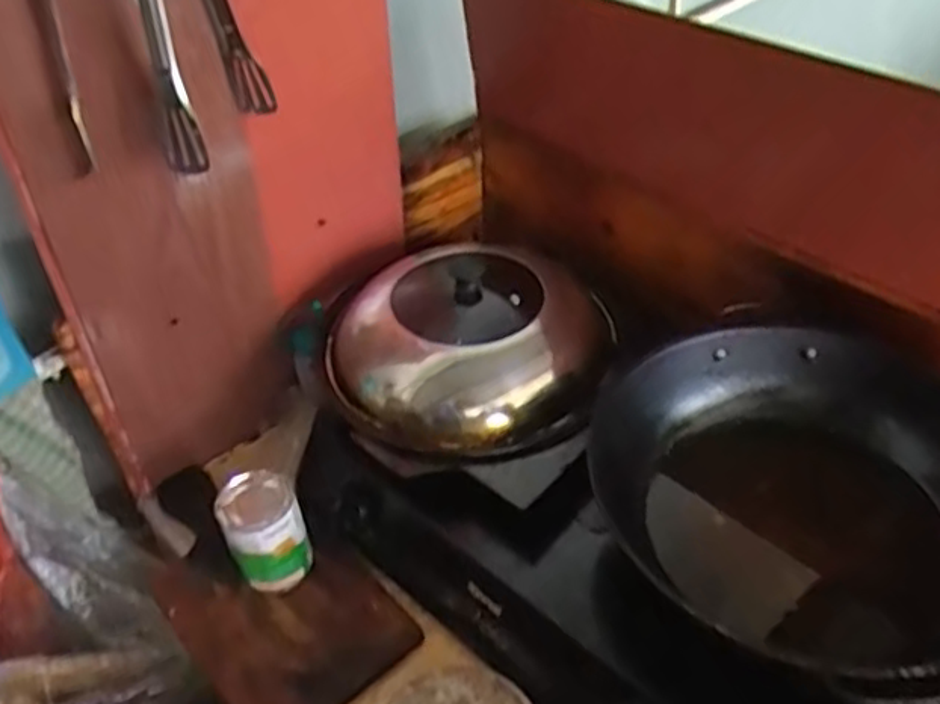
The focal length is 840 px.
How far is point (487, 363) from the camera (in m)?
0.798
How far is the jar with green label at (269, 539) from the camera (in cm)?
82.5
